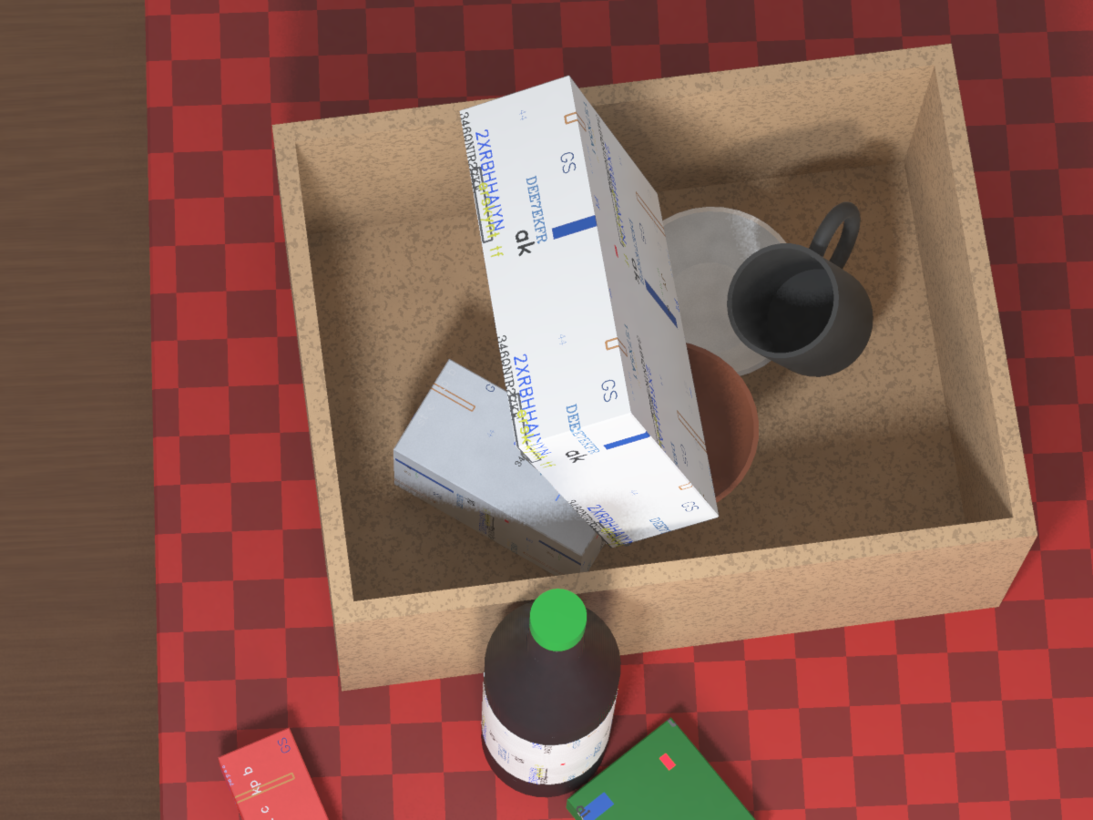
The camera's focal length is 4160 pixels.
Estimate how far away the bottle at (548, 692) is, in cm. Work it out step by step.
Actual span ≈ 7.4 cm
Endpoints: (483, 689), (615, 696)
Span in pixels = √((615 - 483)² + (696 - 689)²) = 132 px
Distance = focal length × actual span / span in pixels = 4160 × 7.4 / 132 = 233.2 cm
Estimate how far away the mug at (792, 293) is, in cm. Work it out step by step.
Actual span ≈ 8.5 cm
Endpoints: (727, 302), (861, 285)
Span in pixels = √((861 - 727)² + (302 - 285)²) = 135 px
Distance = focal length × actual span / span in pixels = 4160 × 8.5 / 135 = 261.9 cm
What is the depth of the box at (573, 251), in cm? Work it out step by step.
Actual span ≈ 26.6 cm
Endpoints: (541, 84), (629, 542)
Span in pixels = √((629 - 541)² + (542 - 84)²) = 466 px
Distance = focal length × actual span / span in pixels = 4160 × 26.6 / 466 = 237.5 cm
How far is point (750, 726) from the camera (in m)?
2.494
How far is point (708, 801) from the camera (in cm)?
245.2
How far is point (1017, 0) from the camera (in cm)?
263.1
